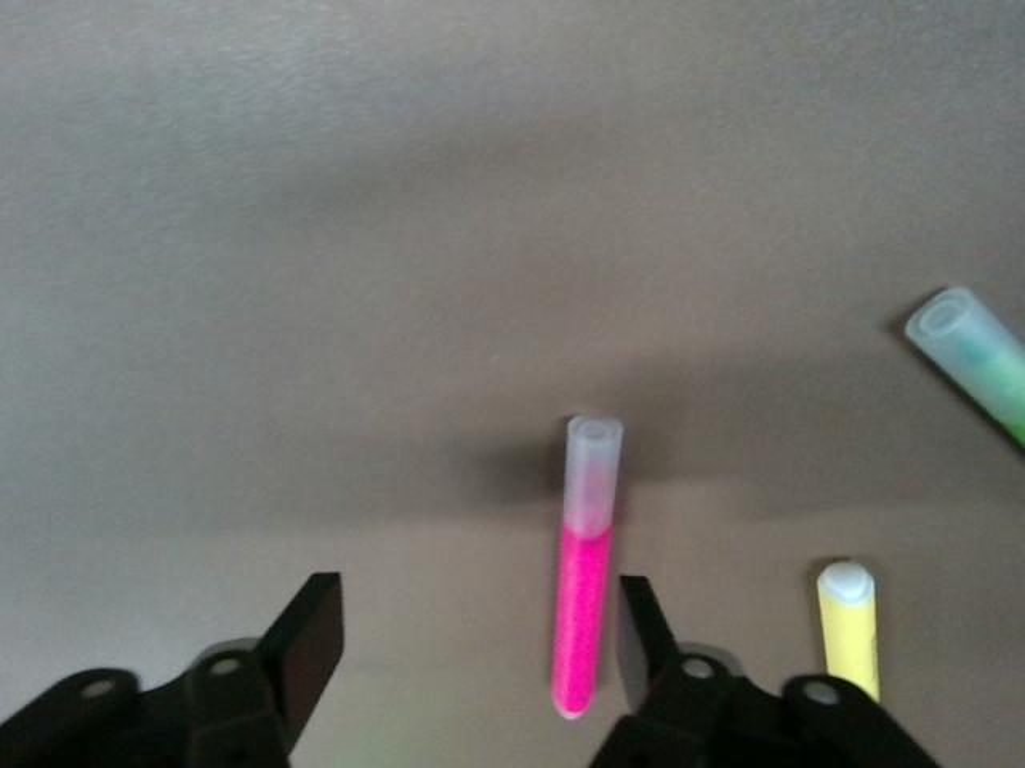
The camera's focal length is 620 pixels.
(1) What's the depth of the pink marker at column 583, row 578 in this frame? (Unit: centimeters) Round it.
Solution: 21 centimeters
